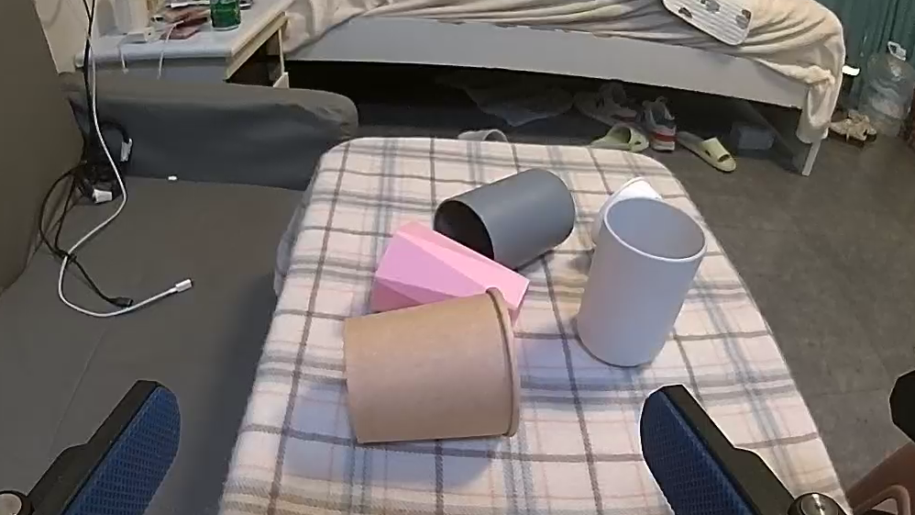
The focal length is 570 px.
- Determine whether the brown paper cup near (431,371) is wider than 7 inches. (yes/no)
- no
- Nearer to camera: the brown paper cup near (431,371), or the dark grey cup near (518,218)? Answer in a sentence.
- Out of the brown paper cup near (431,371) and the dark grey cup near (518,218), closest to the camera is the brown paper cup.
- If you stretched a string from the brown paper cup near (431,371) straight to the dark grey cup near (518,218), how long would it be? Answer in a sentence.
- Taking depth into account, the brown paper cup near (431,371) and the dark grey cup near (518,218) are 6.9 inches apart.
